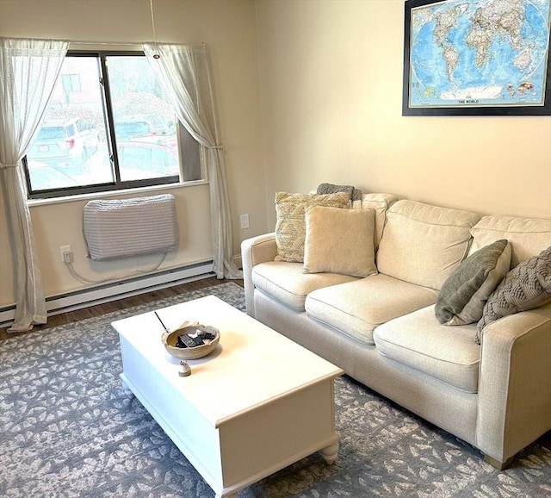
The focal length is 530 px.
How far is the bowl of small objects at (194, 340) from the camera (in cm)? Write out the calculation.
Opposite edges: (162, 341), (219, 337)
Physical size ≈ 25.8 cm
Size in pixels = √((219 - 162)² + (341 - 337)²) = 57 px
Distance from the camera = focal length · physical size / size in pixels = 530 · 25.8 / 57 = 239.9 cm
